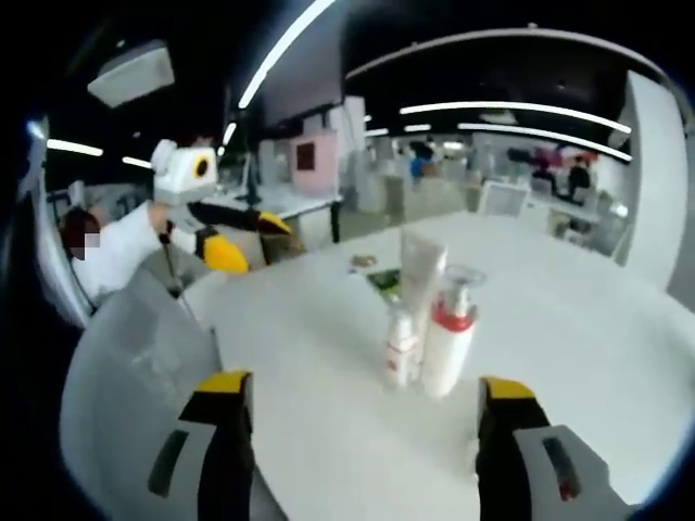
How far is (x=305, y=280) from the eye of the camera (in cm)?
53.6

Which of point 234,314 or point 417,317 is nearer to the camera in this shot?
point 417,317

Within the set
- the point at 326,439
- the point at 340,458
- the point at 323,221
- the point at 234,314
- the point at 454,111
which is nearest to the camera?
the point at 340,458

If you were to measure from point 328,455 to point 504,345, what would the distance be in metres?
0.300

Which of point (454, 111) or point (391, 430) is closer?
point (391, 430)

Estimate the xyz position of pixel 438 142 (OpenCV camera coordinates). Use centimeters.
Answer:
(130.7, -224.0, 339.1)

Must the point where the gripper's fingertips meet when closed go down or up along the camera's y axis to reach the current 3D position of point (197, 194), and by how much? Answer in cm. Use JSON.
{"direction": "up", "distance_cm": 14.9}

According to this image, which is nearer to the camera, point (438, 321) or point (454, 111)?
point (438, 321)

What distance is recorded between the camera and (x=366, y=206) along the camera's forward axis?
12.594 feet

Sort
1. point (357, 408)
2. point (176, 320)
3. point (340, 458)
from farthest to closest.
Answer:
point (176, 320), point (357, 408), point (340, 458)

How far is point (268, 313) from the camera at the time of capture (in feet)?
1.395

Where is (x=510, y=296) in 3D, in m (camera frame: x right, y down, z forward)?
(0.320, 0.053, 0.423)

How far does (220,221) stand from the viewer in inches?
9.56

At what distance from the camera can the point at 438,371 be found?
0.735 ft

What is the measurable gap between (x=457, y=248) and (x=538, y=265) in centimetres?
26.6

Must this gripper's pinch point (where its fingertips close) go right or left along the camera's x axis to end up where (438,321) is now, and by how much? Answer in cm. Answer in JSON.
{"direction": "right", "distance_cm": 5.9}

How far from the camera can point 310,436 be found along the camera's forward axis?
20.8 cm

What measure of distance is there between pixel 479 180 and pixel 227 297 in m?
2.969

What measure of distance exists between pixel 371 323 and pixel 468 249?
17.47 inches

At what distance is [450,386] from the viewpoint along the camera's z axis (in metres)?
0.239

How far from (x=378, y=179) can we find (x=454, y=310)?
12.014ft

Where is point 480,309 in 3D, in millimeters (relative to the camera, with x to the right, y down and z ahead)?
(225, 72, 396)

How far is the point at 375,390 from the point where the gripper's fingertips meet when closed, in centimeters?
16.9

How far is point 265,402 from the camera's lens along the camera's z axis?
248 mm

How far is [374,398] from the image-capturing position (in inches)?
10.08

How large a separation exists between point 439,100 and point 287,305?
163.99 inches

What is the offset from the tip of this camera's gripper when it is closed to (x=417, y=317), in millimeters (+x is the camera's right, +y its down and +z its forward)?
(46, -8, 106)
